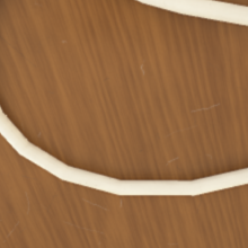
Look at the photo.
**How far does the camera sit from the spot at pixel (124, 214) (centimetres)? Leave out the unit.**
22.3

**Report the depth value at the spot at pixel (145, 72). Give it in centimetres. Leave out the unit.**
18.8

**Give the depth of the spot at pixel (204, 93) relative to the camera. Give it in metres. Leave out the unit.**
0.192

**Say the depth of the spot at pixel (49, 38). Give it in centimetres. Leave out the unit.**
18.1

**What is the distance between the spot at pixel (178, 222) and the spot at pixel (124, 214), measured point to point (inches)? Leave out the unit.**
1.1

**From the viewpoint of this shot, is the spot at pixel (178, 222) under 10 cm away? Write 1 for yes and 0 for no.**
0

